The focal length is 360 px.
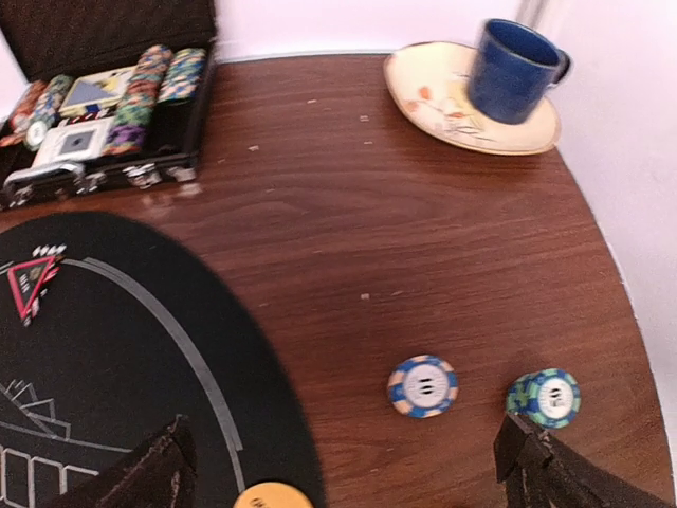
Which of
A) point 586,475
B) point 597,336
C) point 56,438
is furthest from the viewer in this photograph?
point 597,336

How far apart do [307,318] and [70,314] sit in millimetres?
194

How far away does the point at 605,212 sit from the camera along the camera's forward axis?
1.130 feet

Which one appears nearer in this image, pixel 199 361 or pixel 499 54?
pixel 199 361

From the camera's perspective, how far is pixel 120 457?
18.2 cm

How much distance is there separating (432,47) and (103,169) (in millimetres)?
378

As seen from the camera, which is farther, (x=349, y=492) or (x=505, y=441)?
(x=349, y=492)

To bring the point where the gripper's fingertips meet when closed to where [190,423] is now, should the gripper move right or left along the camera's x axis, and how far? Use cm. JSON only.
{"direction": "left", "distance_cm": 10.1}

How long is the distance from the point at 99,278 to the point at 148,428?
126 millimetres

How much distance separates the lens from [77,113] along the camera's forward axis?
0.313 m

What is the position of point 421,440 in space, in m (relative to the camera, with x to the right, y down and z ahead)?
(0.050, 0.122, 0.206)

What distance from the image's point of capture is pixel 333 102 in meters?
0.352

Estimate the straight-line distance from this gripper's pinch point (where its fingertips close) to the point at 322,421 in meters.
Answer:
0.130

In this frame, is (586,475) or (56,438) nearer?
(586,475)

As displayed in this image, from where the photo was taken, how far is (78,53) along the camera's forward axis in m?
0.322

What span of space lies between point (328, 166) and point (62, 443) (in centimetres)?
31.5

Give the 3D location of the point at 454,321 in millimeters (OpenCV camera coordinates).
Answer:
(79, 50, 246)

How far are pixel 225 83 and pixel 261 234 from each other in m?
0.215

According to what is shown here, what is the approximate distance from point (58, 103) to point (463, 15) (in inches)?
20.62

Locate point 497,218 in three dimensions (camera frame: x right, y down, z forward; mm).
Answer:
(134, -29, 292)

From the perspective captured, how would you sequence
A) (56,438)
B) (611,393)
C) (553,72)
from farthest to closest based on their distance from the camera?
(553,72), (611,393), (56,438)

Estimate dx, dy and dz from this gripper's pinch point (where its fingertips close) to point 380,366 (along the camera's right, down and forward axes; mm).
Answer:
(23, 21, 137)

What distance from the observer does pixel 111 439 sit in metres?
0.187

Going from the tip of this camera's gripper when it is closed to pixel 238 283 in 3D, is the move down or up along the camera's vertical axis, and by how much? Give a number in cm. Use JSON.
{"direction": "up", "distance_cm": 3.2}

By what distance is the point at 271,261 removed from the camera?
0.262m

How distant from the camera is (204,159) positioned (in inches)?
12.11

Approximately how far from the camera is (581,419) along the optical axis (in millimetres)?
210
